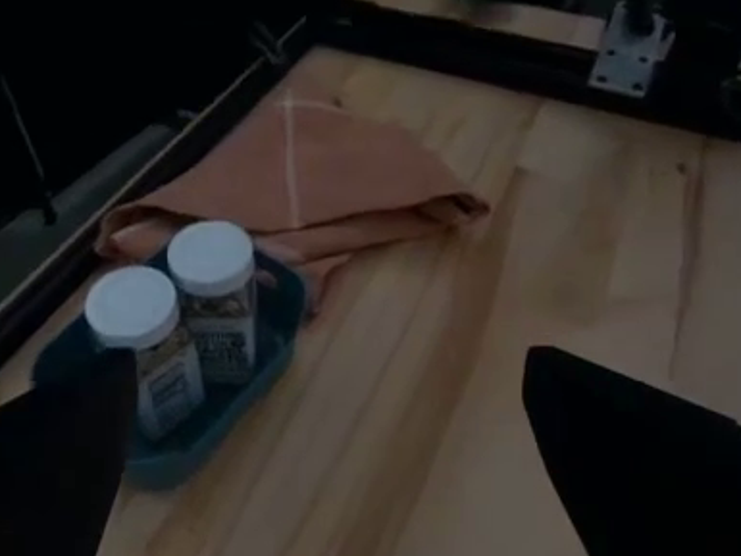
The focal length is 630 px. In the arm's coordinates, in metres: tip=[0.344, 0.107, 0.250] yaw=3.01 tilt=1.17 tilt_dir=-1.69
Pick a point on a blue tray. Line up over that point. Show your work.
Blue tray: pixel (166, 458)
Spot straight below the gripper: below the picture
Gap right in the picture ≈ -0.072 m
Gap up in the picture ≈ 0.098 m
Picture right, in the arm's axes = (cos(yaw), sin(yaw)) = (cos(3.01), sin(3.01)) = (-0.991, 0.131)
Picture up, in the arm's axes = (-sin(yaw), cos(yaw)) = (-0.131, -0.991)
Move = gap right × picture right + gap up × picture up = -0.072 × (-0.991, 0.131) + 0.098 × (-0.131, -0.991) = (0.059, -0.107) m
New position = tip + move = (0.344, 0.107) + (0.059, -0.107) = (0.403, 0.000) m
Length of the move = √(0.059² + (-0.107)²) = 0.122 m
Lined up before the move (within 0.02 m)? 0.122 ≥ 0.02, so no
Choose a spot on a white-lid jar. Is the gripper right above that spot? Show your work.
White-lid jar: pixel (131, 312)
Spot straight below the gripper: below the picture
Gap right in the picture ≈ -0.085 m
Gap up in the picture ≈ 0.140 m
Picture right, in the arm's axes = (cos(yaw), sin(yaw)) = (cos(3.01), sin(3.01)) = (-0.991, 0.131)
Picture up, in the arm's axes = (-sin(yaw), cos(yaw)) = (-0.131, -0.991)
Move = gap right × picture right + gap up × picture up = -0.085 × (-0.991, 0.131) + 0.140 × (-0.131, -0.991) = (0.066, -0.150) m
New position = tip + move = (0.344, 0.107) + (0.066, -0.150) = (0.410, -0.043) m
Length of the move = √(0.066² + (-0.150)²) = 0.164 m
Lined up (within 0.02 m)? 0.164 ≥ 0.02, so no
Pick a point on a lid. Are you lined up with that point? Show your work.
Lid: pixel (212, 247)
Spot straight below the gripper: below the picture
Gap right in the picture ≈ -0.048 m
Gap up in the picture ≈ 0.183 m
Picture right, in the arm's axes = (cos(yaw), sin(yaw)) = (cos(3.01), sin(3.01)) = (-0.991, 0.131)
Picture up, in the arm's axes = (-sin(yaw), cos(yaw)) = (-0.131, -0.991)
Move = gap right × picture right + gap up × picture up = -0.048 × (-0.991, 0.131) + 0.183 × (-0.131, -0.991) = (0.024, -0.188) m
New position = tip + move = (0.344, 0.107) + (0.024, -0.188) = (0.368, -0.081) m
Length of the move = √(0.024² + (-0.188)²) = 0.190 m
Lined up (within 0.02 m)? 0.190 ≥ 0.02, so no
